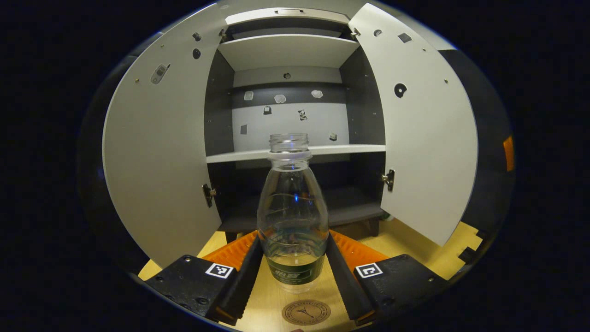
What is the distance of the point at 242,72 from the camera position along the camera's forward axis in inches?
19.72

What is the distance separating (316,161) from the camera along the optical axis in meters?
0.551

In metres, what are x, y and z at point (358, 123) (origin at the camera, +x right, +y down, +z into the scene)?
(0.239, -0.187, 0.489)

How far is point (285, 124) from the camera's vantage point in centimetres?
56.0

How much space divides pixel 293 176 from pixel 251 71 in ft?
2.200

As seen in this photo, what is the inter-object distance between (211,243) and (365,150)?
0.573 metres

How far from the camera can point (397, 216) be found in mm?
280

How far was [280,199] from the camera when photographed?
0.102m

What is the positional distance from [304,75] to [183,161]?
1.977 ft

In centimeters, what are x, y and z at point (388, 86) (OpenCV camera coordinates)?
(23.4, -22.9, 25.6)

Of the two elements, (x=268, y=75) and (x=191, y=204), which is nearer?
(x=191, y=204)

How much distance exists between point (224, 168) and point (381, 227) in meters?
0.575

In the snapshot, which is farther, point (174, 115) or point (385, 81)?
point (385, 81)

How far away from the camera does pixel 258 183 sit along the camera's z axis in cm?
55.0

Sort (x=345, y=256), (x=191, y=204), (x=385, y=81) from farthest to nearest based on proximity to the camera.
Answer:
(x=385, y=81)
(x=191, y=204)
(x=345, y=256)

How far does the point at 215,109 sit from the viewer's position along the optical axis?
37.0 centimetres

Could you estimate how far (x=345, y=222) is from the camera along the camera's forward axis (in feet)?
1.068
